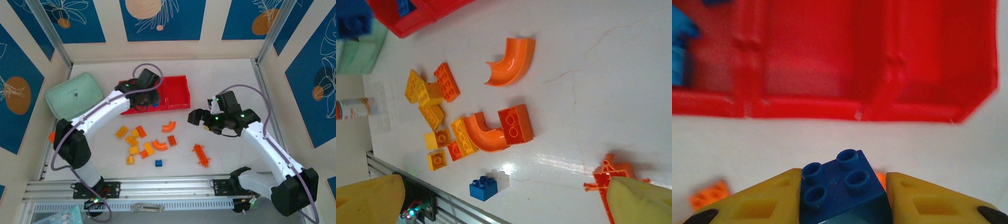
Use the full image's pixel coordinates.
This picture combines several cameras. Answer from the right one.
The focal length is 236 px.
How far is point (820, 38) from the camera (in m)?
0.264
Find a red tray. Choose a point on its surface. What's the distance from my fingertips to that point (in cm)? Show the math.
Where the fingertips would meet: pixel (847, 183), depth ≈ 9.4 cm
Red tray: pixel (825, 107), depth ≈ 22.3 cm
Ahead = object depth − fingertip depth = 22.3 − 9.4 = 12.9 cm
Right of the fingertips ≈ -1.9 cm
Down from the fingertips ≈ -2.4 cm
Straight-line distance = √(ahead² + right² + down²) = √(12.9² + (-1.9)² + (-2.4)²) = 13.3 cm
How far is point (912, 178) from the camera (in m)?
0.083
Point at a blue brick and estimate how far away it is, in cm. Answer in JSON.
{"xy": [842, 193], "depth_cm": 8.4}
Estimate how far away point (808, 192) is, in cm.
8.3
